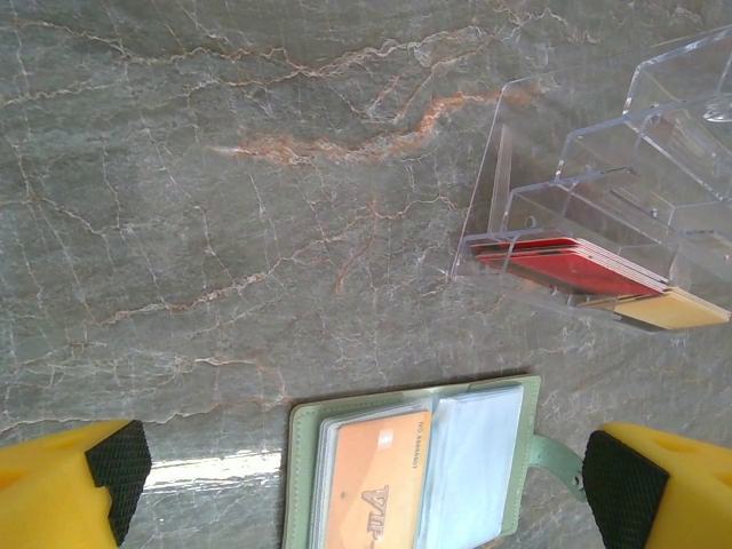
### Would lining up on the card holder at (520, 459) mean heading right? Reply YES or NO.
YES.

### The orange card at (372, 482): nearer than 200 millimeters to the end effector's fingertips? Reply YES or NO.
YES.

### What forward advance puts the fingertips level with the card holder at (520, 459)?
Only counting the approach direction, the card holder at (520, 459) is forward of the fingertip plane by 13 centimeters.

